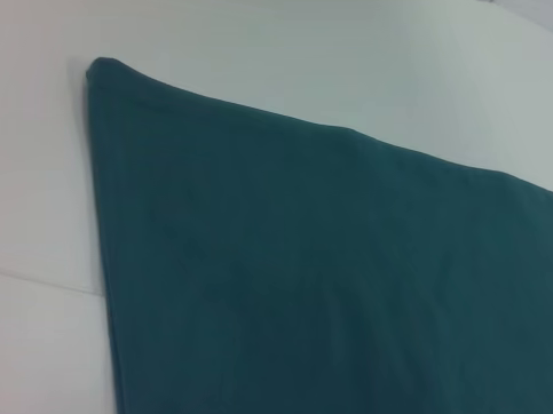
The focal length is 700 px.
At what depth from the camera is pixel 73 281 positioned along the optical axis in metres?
0.286

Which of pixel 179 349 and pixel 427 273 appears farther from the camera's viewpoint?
pixel 427 273

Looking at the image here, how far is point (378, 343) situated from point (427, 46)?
38.3cm

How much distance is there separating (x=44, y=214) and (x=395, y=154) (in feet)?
0.834

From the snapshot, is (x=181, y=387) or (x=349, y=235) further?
(x=349, y=235)

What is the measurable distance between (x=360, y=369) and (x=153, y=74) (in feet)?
0.687

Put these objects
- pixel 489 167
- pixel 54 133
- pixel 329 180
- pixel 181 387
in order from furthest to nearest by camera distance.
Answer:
pixel 489 167, pixel 329 180, pixel 54 133, pixel 181 387

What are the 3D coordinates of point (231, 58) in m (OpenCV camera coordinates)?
(-0.030, -0.099, 0.468)

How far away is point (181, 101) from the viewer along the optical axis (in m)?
0.403

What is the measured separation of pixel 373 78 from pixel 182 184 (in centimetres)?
24.7

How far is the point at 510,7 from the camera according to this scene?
83.8 cm

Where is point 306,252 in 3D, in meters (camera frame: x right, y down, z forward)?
(0.016, 0.024, 0.366)

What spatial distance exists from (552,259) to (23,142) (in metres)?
0.351

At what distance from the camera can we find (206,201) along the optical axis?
0.356m

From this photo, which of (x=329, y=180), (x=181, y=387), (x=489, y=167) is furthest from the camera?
(x=489, y=167)

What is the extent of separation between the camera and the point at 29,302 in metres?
0.270

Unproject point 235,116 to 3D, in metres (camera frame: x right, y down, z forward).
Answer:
(-0.025, -0.054, 0.419)

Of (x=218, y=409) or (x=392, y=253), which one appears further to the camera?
(x=392, y=253)

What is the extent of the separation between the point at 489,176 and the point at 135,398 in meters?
0.347

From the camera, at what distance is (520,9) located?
0.840 meters

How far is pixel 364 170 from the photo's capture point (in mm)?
447

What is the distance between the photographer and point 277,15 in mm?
546

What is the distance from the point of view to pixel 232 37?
1.607 feet
